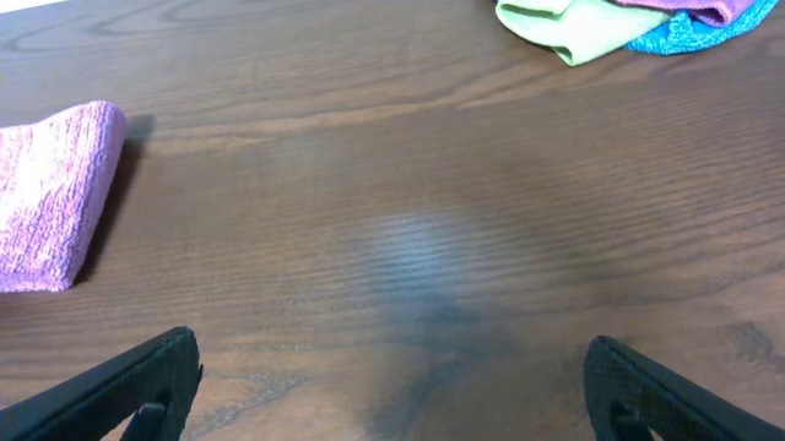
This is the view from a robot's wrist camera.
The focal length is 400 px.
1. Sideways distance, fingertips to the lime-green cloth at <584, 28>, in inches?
5.7 in to the right
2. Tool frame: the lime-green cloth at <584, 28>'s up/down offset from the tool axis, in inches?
3.1 in up
